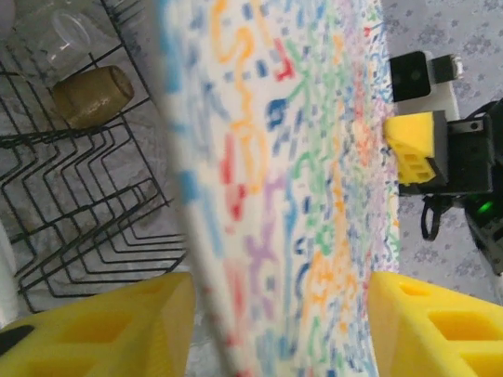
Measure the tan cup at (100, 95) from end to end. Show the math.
True size ~ 9.8 cm
Edge pixels: (56, 111), (131, 84)
Size in pixels = sqrt((131 - 56)**2 + (111 - 84)**2) = 80 px
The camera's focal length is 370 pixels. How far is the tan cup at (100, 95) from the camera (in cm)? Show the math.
Depth = focal length * true size / size in pixels = 370 * 9.8 / 80 = 45.3 cm
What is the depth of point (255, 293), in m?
0.073
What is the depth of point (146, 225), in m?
0.563
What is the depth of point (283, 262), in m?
0.085
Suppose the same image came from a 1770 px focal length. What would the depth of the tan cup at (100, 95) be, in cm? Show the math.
Depth = focal length * true size / size in pixels = 1770 * 9.8 / 80 = 216.8 cm
